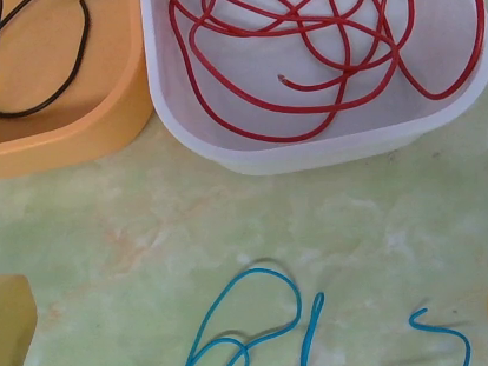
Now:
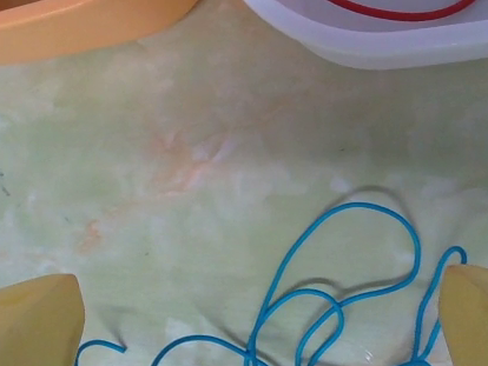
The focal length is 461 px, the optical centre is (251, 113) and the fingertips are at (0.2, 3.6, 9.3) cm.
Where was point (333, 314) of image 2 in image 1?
[241, 356]
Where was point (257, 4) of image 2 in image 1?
[179, 137]
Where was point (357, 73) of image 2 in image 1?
[253, 178]
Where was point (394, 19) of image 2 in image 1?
[274, 141]
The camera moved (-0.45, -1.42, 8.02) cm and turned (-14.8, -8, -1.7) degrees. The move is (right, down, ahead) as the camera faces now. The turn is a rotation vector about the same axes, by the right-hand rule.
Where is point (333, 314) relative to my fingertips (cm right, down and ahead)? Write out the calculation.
In image 1: (241, 356)
Lens distortion: small
Without the rotation = (241, 356) rotated by (14.8, 8, 1.7) degrees = (299, 221)
Shift in y = 221 - 314 = -93 px
Pixels from centre = 221 - 113 = 108 px
Depth = (focal length × move down - pixels from centre × move ahead) / shift = (461 × (-1.42) - 108 × 8.02) / (-93) = (-654.62 - 866.16) / (-93) = -1520.78 / (-93) = 16.4 cm
Right of the camera = (x - centre x) × depth / focal length = (333 - 251) × 16.4 / 461 = 2.9 cm
Down from the camera = (y - centre y) × depth / focal length = (314 - 113) × 16.4 / 461 = 7.2 cm
From the fingertips = (right, down, depth) - fingertips = (2.9, 7.2, 16.4) - (0.2, 3.6, 9.3) = (2.7, 3.6, 7.1) cm
Between the fingers? no
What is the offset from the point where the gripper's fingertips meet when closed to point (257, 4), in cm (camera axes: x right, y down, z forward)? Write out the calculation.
In image 1: (179, 137)
Lens distortion: small, but the point shifts too little to triangulate reliably
Depth by eye ≈ 12.5 cm
Right of the camera = (x - centre x) × depth / focal length = (257 - 251) × 12.5 / 461 = 0.2 cm
Down from the camera = (y - centre y) × depth / focal length = (4 - 113) × 12.5 / 461 = -3.0 cm
From the fingertips = (right, down, depth) - fingertips = (0.2, -3.0, 12.5) - (0.2, 3.6, 9.3) = (0.0, -6.6, 3.2) cm
Between the fingers? no
